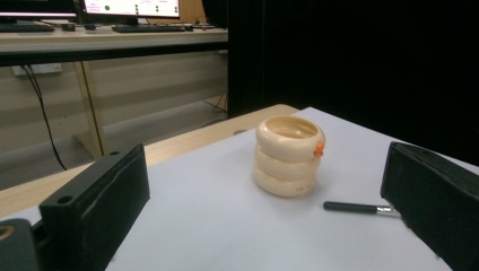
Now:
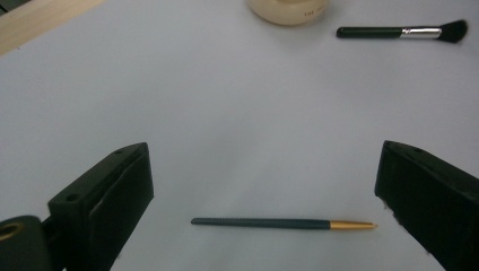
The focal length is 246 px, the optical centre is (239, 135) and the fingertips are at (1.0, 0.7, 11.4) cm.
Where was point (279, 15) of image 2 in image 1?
[277, 188]
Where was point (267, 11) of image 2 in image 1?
[267, 185]
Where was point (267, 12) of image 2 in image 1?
[267, 186]
